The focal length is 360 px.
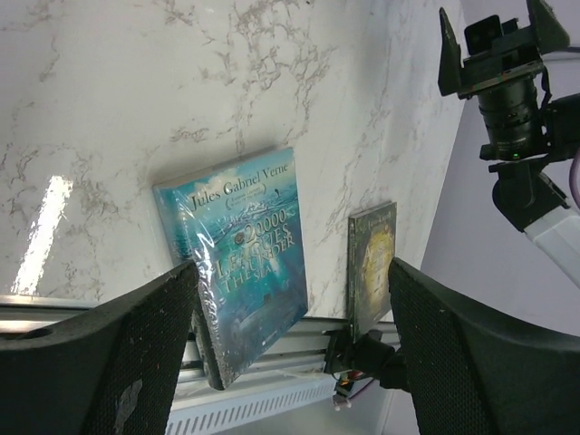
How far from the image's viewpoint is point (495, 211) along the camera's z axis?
2.769ft

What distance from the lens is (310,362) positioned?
0.54 meters

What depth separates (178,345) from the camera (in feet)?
0.40

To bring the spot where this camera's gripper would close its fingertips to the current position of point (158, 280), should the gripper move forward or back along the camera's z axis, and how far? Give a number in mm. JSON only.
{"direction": "back", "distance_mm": 35}

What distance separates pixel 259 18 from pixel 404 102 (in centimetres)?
36.8

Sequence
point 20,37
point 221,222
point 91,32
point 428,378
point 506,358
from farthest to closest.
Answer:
point 221,222 > point 91,32 > point 20,37 > point 428,378 > point 506,358

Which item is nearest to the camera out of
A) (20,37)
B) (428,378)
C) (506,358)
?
(506,358)

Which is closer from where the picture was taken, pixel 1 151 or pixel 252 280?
pixel 1 151

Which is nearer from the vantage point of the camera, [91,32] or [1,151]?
[1,151]

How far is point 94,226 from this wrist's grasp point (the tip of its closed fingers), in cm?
18.6

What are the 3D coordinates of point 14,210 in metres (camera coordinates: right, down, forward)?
(-0.178, -0.005, 0.223)

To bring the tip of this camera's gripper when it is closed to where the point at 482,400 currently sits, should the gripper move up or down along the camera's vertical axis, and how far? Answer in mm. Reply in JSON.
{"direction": "down", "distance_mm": 18}

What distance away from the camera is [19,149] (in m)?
0.22

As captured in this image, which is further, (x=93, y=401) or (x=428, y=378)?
(x=428, y=378)

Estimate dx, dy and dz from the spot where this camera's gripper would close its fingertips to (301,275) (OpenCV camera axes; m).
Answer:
(0.009, 0.050, 0.284)

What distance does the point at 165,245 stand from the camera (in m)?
0.31

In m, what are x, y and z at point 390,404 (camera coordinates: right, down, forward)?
(0.233, 0.456, 0.863)

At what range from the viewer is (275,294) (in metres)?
0.40

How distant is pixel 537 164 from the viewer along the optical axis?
15.95 inches

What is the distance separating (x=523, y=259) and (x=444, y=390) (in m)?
0.85

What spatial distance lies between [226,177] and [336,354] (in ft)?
1.27

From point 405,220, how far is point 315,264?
31.1cm

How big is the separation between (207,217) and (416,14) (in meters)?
0.54

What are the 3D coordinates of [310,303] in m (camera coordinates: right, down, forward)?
(0.022, 0.122, 0.511)

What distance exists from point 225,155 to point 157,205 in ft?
0.27

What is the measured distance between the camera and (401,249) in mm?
753

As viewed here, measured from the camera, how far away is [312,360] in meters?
0.54
